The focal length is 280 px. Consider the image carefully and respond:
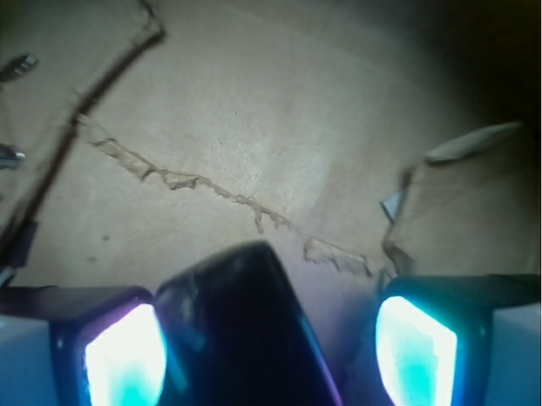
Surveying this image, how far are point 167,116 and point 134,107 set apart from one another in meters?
0.01

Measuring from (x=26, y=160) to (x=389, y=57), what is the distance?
11.9 cm

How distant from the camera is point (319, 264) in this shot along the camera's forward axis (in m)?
0.08

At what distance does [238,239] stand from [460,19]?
0.10 meters

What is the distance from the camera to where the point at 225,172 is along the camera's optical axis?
0.09 metres

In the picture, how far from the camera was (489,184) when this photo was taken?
0.291 ft

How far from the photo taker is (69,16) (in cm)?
8.4

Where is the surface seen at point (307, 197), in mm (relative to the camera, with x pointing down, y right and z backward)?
(-3, 16, -87)

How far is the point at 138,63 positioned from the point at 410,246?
102 millimetres

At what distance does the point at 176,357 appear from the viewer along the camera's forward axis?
0.07m

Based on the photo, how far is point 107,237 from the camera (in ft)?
0.26

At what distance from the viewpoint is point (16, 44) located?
0.08 meters

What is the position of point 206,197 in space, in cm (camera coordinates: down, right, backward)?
(-0.3, -1.5, -8.3)

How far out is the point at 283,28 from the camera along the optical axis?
0.300 feet

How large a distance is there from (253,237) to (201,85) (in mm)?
50

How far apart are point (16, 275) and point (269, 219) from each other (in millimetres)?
74

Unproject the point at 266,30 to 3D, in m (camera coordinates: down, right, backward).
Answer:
(-0.059, 0.003, -0.091)

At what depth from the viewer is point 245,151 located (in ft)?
0.28
